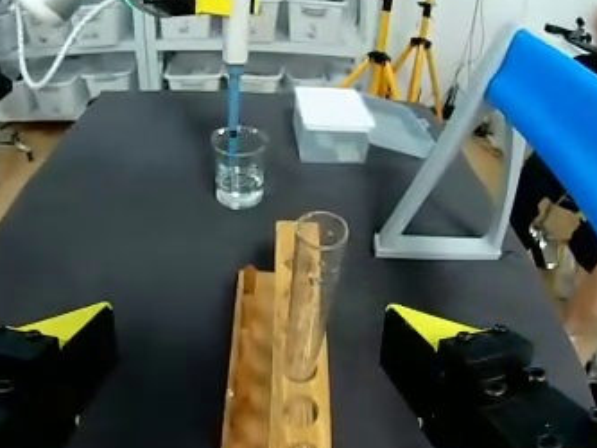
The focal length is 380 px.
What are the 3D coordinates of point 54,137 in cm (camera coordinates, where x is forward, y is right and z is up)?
(186.9, -144.1, 48.8)

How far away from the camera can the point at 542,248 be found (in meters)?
1.491

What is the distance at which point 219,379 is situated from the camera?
0.297 meters

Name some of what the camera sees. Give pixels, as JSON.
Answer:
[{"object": "test tube", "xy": [309, 287]}]

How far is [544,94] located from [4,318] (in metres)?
0.509

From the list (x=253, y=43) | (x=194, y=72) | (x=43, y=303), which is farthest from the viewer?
(x=194, y=72)

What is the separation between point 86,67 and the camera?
1803mm

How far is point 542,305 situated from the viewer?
0.376 metres

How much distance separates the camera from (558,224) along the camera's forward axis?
1.714m

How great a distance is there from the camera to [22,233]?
375 mm

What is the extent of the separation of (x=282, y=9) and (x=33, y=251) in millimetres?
1703

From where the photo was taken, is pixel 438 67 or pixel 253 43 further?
pixel 438 67

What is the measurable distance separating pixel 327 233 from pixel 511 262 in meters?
0.381

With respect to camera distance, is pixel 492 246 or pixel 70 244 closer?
pixel 70 244

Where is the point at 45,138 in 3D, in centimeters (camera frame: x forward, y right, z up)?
(184.4, -149.4, 47.4)

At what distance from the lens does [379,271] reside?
0.405 metres

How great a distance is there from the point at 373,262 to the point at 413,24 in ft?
7.120

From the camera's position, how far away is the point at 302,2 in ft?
5.074
